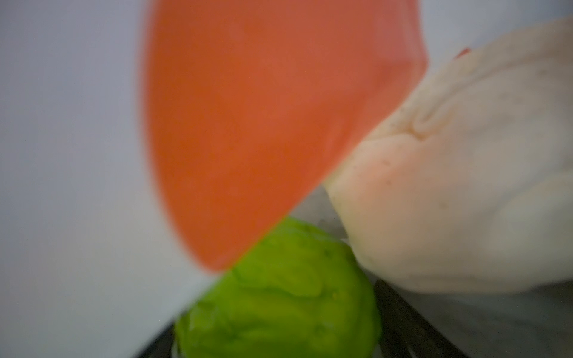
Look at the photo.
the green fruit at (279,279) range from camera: 2.4 inches
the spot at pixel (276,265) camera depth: 2.5 inches
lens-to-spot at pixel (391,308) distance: 3.0 inches
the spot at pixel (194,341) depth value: 2.4 inches
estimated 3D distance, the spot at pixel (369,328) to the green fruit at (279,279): 1.4 inches
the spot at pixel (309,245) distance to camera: 2.7 inches
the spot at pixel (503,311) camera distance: 2.9 inches
